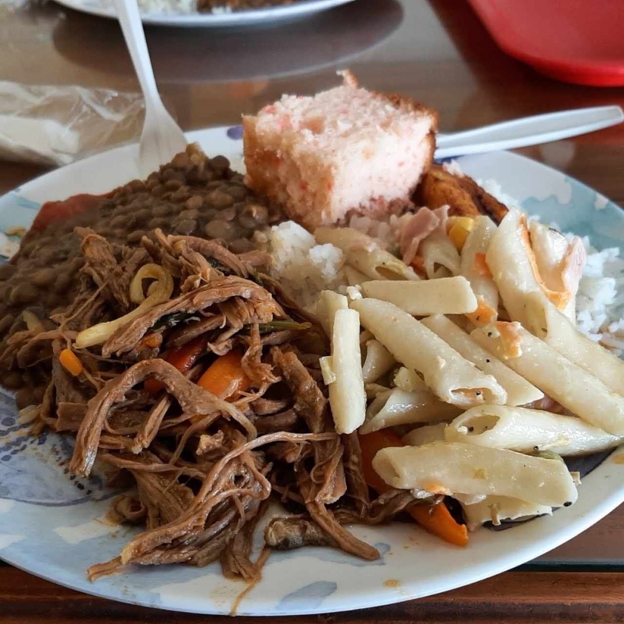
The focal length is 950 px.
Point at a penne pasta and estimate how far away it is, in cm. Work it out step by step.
Location: (476, 472)
Edge pixels: (372, 460), (573, 483)
Apparent span = sqrt((573 - 372)**2 + (483 - 460)**2) = 202 px
Actual span ~ 4.8 cm
Distance = focal length * actual span / apparent span = 950 * 4.8 / 202 = 22.6 cm
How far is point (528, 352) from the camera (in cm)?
24.8
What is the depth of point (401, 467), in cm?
22.9
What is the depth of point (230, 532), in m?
0.23
